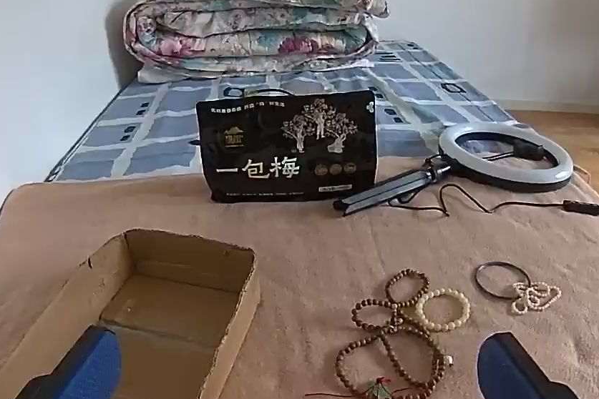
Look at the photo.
**Question:** I'd like to know the width of the black snack bag near <267, 146>. [m] Just the number.
**Answer:** 0.144

**Question:** distance from camera to the black snack bag near <267, 146>, in m? Just the number.
**Answer:** 0.584

**Question:** what is distance of the floral quilt near <259, 13> to the camera
[m] Just the number.
**Answer:** 1.138

**Question:** The black snack bag near <267, 146> length, in m? Just the number.
**Answer:** 0.236

**Question:** How far off is the cardboard box near <176, 298> from whoever took this picture, in m? Just the number.
**Answer:** 0.454

